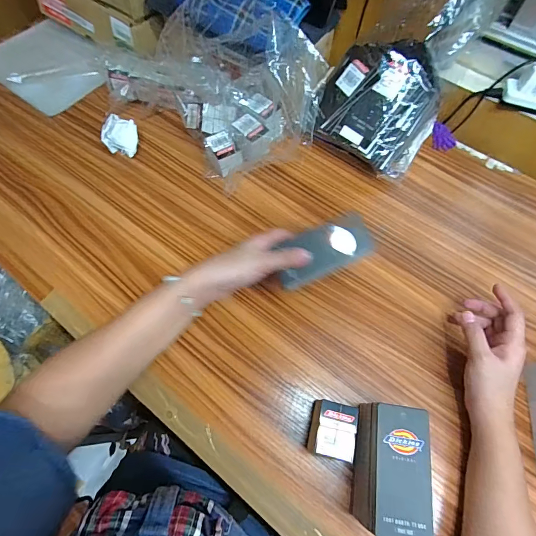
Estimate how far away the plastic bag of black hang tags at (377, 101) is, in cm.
50.1
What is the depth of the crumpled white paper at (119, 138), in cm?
53.3
